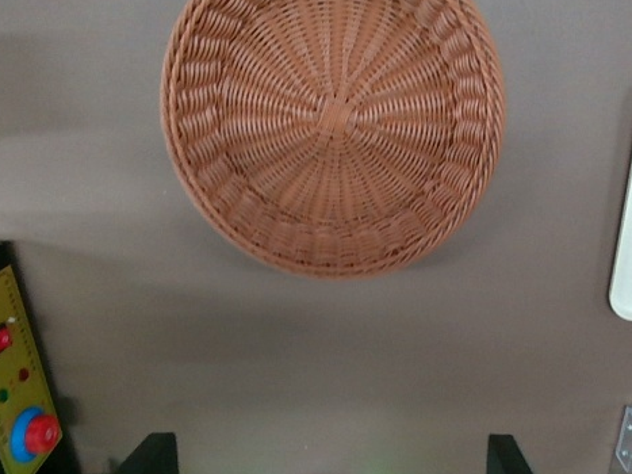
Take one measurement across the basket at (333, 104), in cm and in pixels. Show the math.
Actual size ≈ 29.0 cm
Edge pixels: (160, 111), (504, 111)
Size in pixels = 504 − 160 = 344 px
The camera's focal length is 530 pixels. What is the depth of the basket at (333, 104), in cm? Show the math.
Depth = focal length × actual size ÷ size in pixels = 530 × 29.0 ÷ 344 = 44.7 cm
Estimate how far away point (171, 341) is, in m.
0.601
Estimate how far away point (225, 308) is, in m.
0.583
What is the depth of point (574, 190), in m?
0.531
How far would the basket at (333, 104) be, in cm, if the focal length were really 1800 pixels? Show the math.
Depth = focal length × actual size ÷ size in pixels = 1800 × 29.0 ÷ 344 = 151.7 cm
